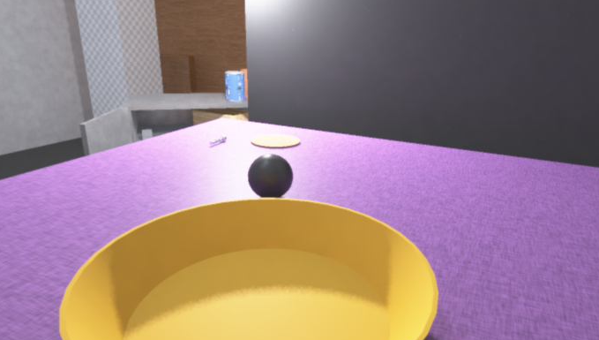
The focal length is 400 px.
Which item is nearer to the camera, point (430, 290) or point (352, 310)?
point (430, 290)

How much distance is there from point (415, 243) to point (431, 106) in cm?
55.9

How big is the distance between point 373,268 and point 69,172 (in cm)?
47.1

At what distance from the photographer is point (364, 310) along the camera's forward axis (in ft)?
0.964

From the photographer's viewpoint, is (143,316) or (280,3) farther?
(280,3)

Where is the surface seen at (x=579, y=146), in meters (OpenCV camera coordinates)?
(0.572, -0.049, 0.776)

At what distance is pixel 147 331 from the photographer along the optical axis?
27.4cm

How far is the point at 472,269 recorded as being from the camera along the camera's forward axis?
1.160 ft

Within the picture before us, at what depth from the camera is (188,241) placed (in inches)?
14.06

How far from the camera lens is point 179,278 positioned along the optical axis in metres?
0.333

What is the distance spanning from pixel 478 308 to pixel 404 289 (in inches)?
2.69

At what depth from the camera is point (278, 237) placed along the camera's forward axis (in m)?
0.382

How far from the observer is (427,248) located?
390mm

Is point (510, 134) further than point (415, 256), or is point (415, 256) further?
point (510, 134)

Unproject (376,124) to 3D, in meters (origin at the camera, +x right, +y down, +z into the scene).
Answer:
(0.186, -0.109, 0.950)

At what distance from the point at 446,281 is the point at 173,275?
233mm

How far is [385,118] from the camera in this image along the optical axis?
36.86 inches
